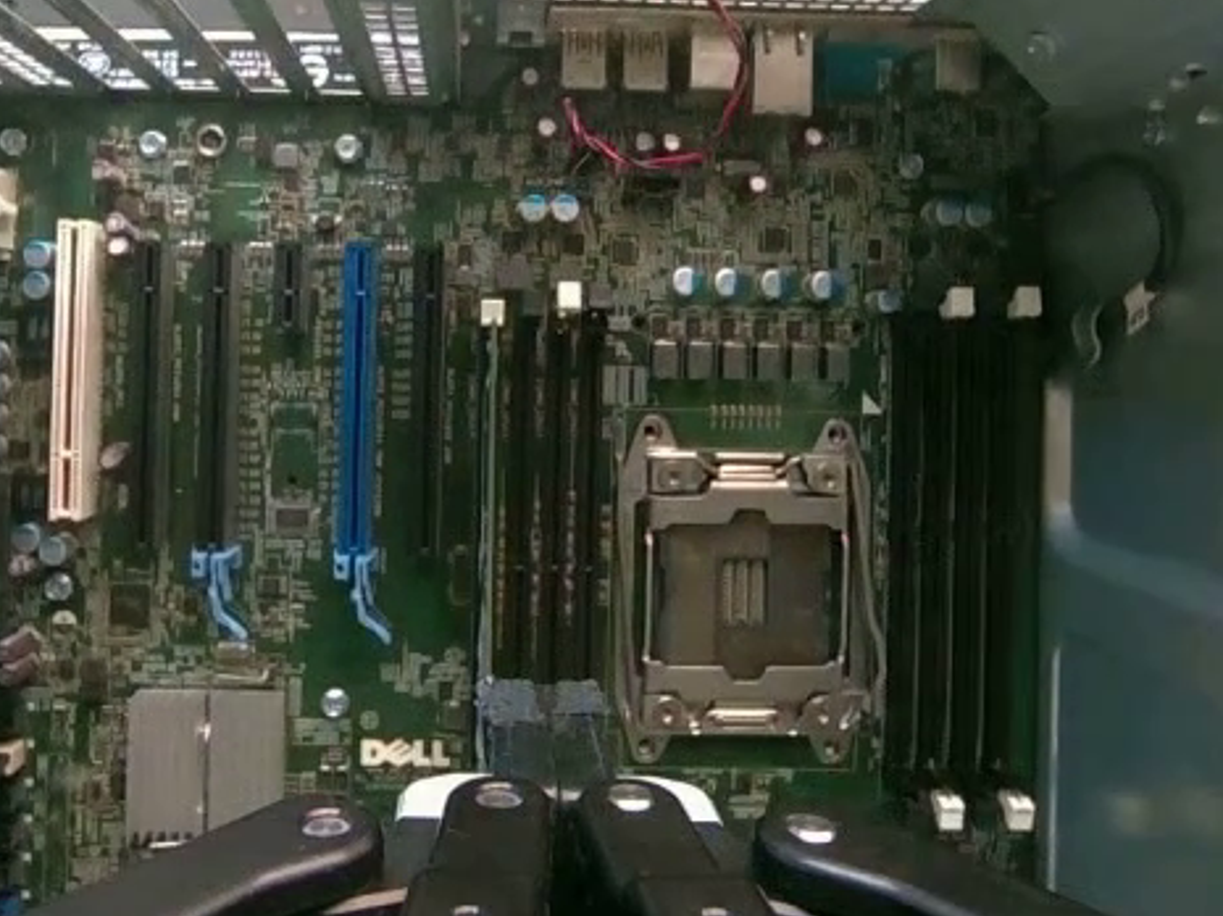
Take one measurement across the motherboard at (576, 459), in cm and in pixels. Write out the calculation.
True span ≈ 26.6 cm
Endpoints: (12, 500), (893, 437)
Apparent span = √((893 − 12)² + (500 − 437)²) = 883 px
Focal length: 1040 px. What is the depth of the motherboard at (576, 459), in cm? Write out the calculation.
Distance from the camera = focal length × true span / apparent span = 1040 × 26.6 / 883 = 31.3 cm
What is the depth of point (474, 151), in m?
0.315
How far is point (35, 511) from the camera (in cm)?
30.7
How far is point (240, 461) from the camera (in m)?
0.311
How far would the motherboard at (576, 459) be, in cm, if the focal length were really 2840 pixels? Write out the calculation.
Distance from the camera = focal length × true span / apparent span = 2840 × 26.6 / 883 = 85.6 cm
